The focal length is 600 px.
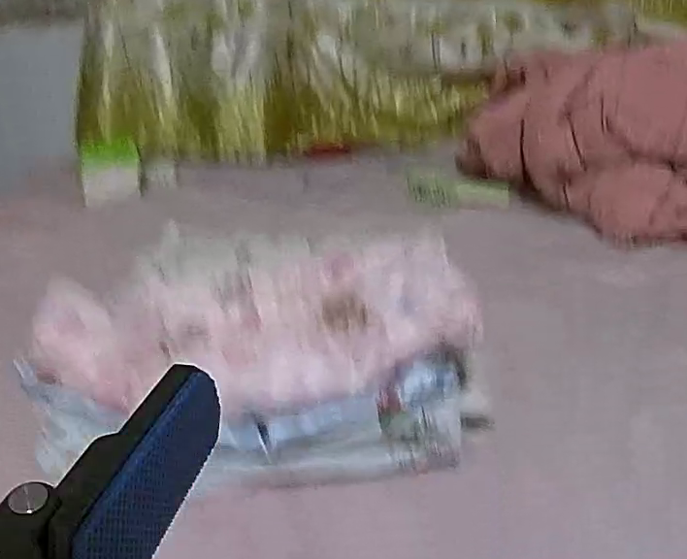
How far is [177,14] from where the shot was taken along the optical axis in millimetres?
952

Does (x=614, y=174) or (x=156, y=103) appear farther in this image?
(x=156, y=103)

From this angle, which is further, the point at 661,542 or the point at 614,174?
the point at 614,174

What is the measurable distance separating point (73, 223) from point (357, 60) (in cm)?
59.3

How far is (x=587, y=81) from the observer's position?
0.777m

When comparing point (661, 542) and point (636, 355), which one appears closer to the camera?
point (661, 542)

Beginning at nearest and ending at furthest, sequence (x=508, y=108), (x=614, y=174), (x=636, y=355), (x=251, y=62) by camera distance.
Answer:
(x=636, y=355), (x=614, y=174), (x=508, y=108), (x=251, y=62)

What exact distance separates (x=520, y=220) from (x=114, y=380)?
65.0cm

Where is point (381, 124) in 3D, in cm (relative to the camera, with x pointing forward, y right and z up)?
(110.4, 6.9, 29.1)

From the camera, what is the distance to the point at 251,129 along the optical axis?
3.370ft

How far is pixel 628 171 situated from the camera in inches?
30.32

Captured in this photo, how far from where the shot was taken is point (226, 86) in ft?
3.258

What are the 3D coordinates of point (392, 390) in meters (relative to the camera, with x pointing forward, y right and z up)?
(0.352, 0.028, -0.066)

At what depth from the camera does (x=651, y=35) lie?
972 millimetres

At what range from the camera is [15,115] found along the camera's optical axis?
117.0cm

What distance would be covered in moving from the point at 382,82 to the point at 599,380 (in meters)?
0.768

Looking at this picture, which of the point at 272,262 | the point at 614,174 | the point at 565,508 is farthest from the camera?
the point at 614,174

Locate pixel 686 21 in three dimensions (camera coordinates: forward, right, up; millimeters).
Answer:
(970, 674, 510)

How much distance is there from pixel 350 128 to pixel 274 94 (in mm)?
168

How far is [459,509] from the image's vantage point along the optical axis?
34.2 centimetres

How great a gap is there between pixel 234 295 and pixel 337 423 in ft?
0.358

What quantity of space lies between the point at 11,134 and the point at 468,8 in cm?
102.8

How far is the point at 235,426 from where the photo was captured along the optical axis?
34.6 centimetres
